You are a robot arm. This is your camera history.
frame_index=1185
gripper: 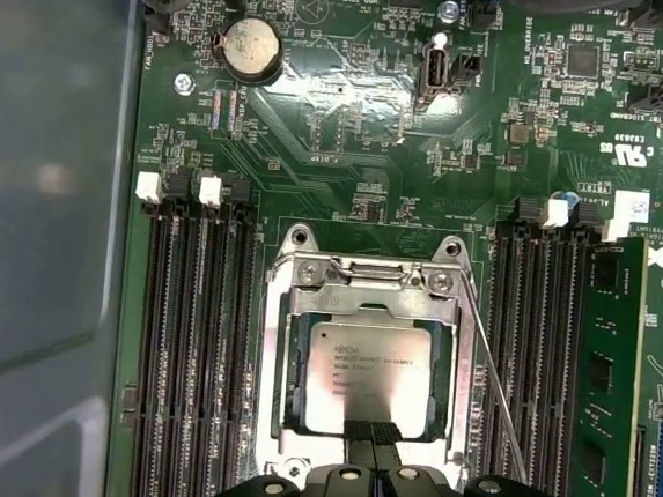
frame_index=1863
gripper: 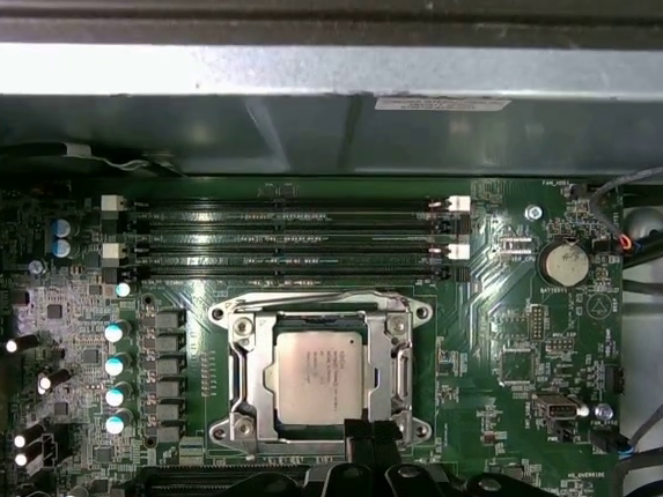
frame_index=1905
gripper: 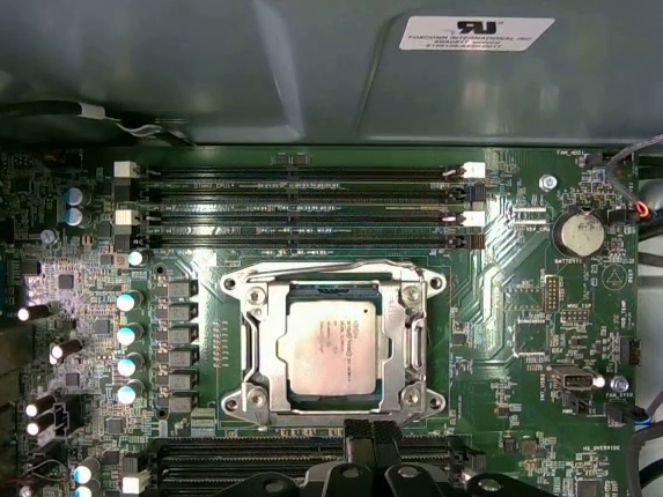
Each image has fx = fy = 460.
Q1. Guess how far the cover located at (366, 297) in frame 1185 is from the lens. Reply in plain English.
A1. The distance from the camera to the cover located at (366, 297) in frame 1185 is 0.160m.

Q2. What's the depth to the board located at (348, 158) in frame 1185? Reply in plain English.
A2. The camera sees the board located at (348, 158) in frame 1185 at a depth of 0.168m.

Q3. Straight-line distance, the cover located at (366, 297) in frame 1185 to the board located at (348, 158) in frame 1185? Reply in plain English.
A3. The actual distance between the cover located at (366, 297) in frame 1185 and the board located at (348, 158) in frame 1185 is close to 0.051m.

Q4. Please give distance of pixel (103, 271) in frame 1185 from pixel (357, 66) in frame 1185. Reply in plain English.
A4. Between pixel (103, 271) in frame 1185 and pixel (357, 66) in frame 1185, the distance is 0.116m.

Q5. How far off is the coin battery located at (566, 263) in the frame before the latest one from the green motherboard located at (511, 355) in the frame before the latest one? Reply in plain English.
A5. Measured point to point, the green motherboard located at (511, 355) in the frame before the latest one and the coin battery located at (566, 263) in the frame before the latest one are 0.049m apart.

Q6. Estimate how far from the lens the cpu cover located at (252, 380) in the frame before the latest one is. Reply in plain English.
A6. The distance from the camera to the cpu cover located at (252, 380) in the frame before the latest one is 0.206m.

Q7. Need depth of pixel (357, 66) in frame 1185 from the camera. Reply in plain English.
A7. Pixel (357, 66) in frame 1185 lies at roughly 0.168m from the camera.

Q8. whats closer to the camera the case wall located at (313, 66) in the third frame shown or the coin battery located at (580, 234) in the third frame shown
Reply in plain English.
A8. Measured from the camera, the closer of the case wall located at (313, 66) in the third frame shown and the coin battery located at (580, 234) in the third frame shown is the case wall.

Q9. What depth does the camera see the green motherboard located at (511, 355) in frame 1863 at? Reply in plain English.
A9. Looking through the camera, the green motherboard located at (511, 355) in frame 1863 is about 0.214m away.

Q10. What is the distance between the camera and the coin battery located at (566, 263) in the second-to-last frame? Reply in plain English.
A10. The coin battery located at (566, 263) in the second-to-last frame is at a depth of 0.208m.

